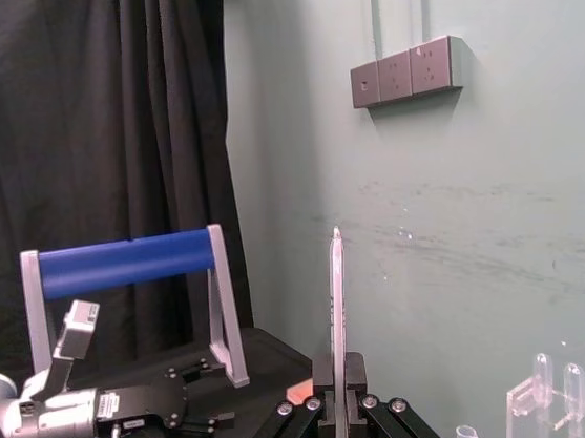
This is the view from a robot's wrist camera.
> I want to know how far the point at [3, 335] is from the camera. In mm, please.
1236
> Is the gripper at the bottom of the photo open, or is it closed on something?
The gripper is closed on a slender, clear object.
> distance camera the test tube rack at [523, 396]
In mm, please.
321
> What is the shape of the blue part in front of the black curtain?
The blue part is cylindrical.
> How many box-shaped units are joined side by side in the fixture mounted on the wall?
There are three units joined side by side in the wall fixture.
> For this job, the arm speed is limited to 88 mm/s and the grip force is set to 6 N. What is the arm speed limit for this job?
The arm speed limit is 88 mm/s.
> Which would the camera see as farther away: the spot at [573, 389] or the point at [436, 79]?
point at [436, 79]
